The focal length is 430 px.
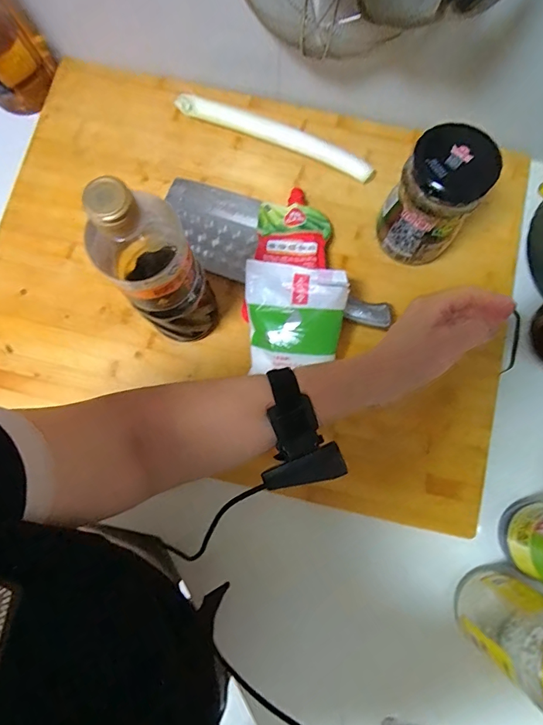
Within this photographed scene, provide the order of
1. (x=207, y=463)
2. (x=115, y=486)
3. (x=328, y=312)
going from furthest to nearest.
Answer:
(x=328, y=312), (x=207, y=463), (x=115, y=486)

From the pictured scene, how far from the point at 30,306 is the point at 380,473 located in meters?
0.48

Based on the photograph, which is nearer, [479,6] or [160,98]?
[479,6]

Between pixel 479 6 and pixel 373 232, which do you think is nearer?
pixel 479 6

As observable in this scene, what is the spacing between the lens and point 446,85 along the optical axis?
1.747ft

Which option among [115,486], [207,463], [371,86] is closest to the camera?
[115,486]

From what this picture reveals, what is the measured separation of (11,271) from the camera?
1.841 ft

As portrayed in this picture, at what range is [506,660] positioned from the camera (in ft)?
1.26

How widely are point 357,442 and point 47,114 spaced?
23.87 inches

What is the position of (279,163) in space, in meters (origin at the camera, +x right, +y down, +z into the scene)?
(0.010, -0.269, 0.591)

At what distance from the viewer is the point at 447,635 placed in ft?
1.61

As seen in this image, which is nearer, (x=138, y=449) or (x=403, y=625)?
(x=138, y=449)

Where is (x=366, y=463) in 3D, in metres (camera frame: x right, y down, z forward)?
(0.114, 0.121, 0.515)

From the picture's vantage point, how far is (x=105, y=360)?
1.775 feet

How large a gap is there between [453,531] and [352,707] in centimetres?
22.0

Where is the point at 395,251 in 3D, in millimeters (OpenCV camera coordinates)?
(149, -133, 523)

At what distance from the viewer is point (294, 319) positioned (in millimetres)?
478

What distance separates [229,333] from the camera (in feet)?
1.79

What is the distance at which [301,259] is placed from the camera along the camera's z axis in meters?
0.53

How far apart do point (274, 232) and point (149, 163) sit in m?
0.21

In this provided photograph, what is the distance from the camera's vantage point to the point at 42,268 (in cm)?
55.8

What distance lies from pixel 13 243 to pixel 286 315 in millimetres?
378

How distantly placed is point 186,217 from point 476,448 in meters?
0.46
